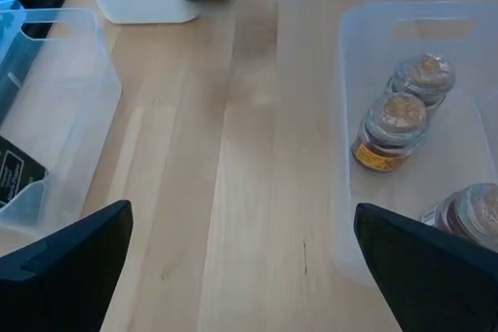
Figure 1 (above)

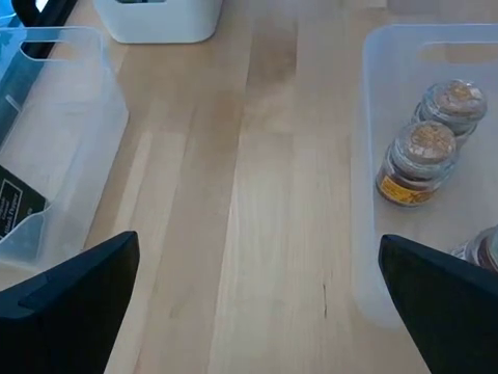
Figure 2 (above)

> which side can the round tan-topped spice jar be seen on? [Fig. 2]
right
